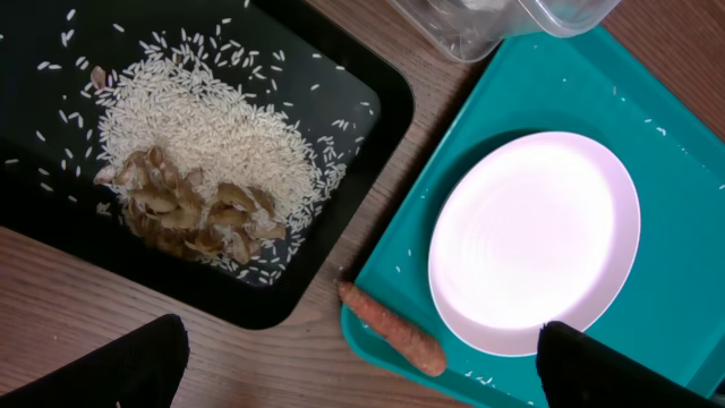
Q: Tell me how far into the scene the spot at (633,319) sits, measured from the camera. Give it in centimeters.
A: around 35.6 centimeters
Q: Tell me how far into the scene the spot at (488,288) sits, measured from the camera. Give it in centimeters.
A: around 30.8 centimeters
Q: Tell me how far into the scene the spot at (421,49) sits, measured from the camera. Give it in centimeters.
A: around 25.8 centimeters
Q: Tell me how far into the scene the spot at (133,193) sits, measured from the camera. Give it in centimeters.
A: around 22.2 centimeters
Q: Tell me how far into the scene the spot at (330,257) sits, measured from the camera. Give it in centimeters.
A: around 27.9 centimeters
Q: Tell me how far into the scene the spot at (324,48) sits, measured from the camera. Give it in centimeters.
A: around 24.1 centimeters
